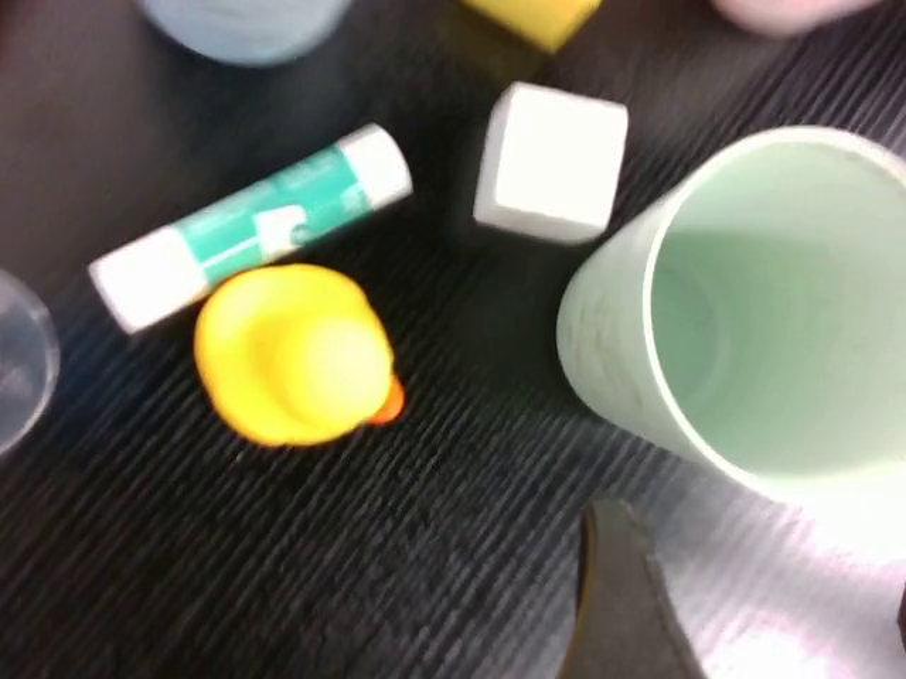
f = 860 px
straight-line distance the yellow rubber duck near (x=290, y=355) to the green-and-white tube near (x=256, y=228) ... 0.04 m
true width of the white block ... 0.04 m
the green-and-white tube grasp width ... 0.02 m
